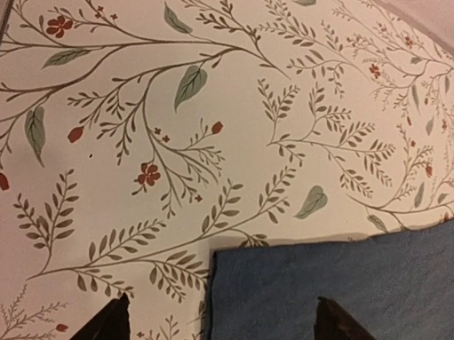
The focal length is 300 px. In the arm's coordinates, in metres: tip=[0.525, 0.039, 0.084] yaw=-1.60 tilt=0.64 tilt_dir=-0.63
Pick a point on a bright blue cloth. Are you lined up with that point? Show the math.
Bright blue cloth: pixel (412, 286)
Going straight down, the gripper lands at: (168, 259)
Gap right in the picture ~ 0.249 m
Gap up in the picture ~ -0.067 m
Picture right, in the arm's axes = (cos(yaw), sin(yaw)) = (cos(-1.60), sin(-1.60)) = (-0.029, -1.000)
Picture up, in the arm's axes = (-sin(yaw), cos(yaw)) = (1.000, -0.029)
Move = gap right * picture right + gap up * picture up = 0.249 * (-0.029, -1.000) + (-0.067) * (1.000, -0.029) = (-0.074, -0.247) m
Target = tip + move = (0.525, 0.039) + (-0.074, -0.247) = (0.451, -0.208) m
Distance to move = sqrt((-0.074)**2 + (-0.247)**2) = 0.258 m
Lined up (within 0.02 m)? 0.258 >= 0.02, so no
